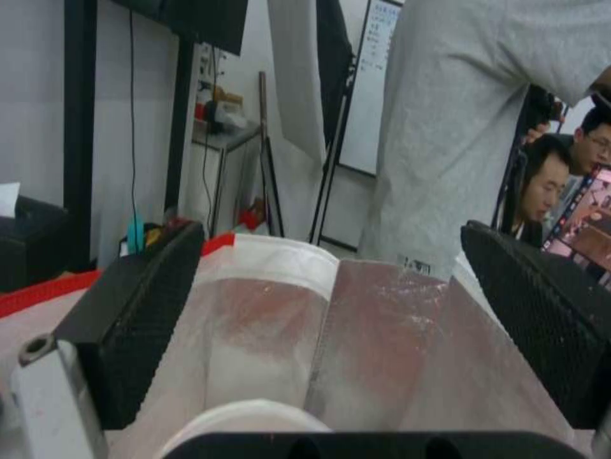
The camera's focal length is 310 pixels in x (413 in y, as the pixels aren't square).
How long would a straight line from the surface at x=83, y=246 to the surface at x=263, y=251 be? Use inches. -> roughly 28.0 in
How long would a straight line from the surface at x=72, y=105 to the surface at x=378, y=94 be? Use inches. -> roughly 80.8 in
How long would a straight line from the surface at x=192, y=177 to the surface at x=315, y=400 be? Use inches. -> roughly 59.2 in
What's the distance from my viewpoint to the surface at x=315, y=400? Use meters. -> Approximately 0.317 m.
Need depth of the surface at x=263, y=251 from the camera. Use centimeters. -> Approximately 26.1 cm.
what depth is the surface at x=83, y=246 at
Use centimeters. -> It's about 75.5 cm away.
